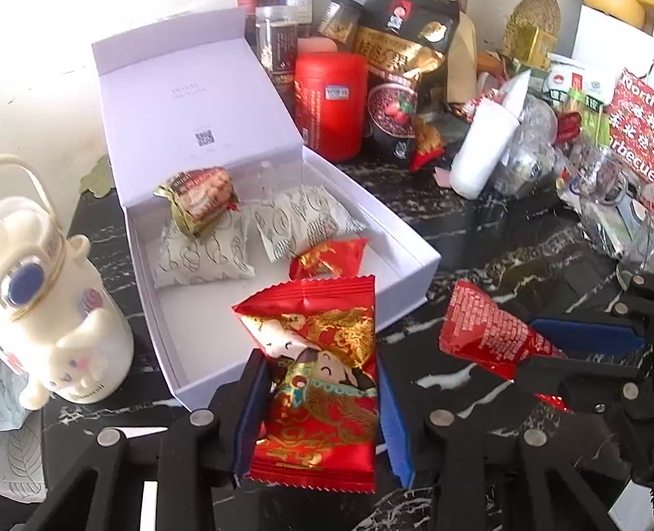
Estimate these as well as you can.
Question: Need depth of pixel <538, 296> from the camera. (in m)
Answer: Roughly 0.302 m.

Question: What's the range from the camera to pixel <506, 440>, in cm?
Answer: It's about 6.6 cm away.

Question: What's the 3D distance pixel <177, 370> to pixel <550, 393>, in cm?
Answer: About 23.7 cm, straight-line.

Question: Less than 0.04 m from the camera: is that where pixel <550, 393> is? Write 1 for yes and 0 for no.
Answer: 0

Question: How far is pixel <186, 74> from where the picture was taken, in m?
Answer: Depth: 0.341 m.

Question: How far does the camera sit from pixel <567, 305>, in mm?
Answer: Estimated at 294 mm.

